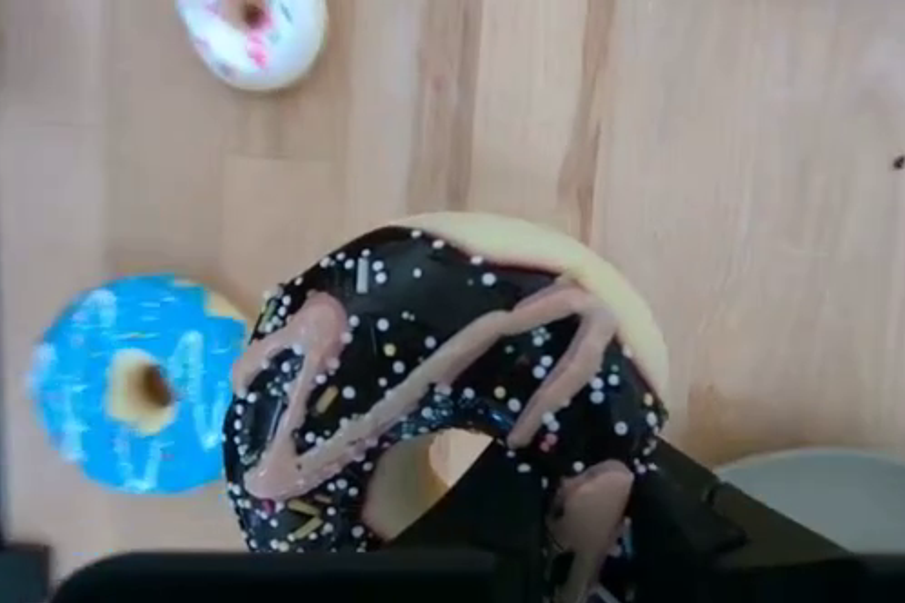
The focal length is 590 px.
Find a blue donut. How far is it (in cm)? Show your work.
Location: (135, 355)
Edge pixels: (114, 488), (151, 275)
Size in pixels = sqrt((151 - 114)^2 + (488 - 275)^2) = 216 px
Physical size: about 7.9 cm
Depth = focal length * physical size / size in pixels = 590 * 7.9 / 216 = 21.6 cm
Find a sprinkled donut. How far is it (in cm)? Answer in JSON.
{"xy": [462, 326], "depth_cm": 8.4}
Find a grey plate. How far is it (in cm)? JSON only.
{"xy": [865, 498], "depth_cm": 23.8}
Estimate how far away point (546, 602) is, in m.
0.083
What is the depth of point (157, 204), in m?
0.227
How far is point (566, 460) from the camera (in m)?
0.081
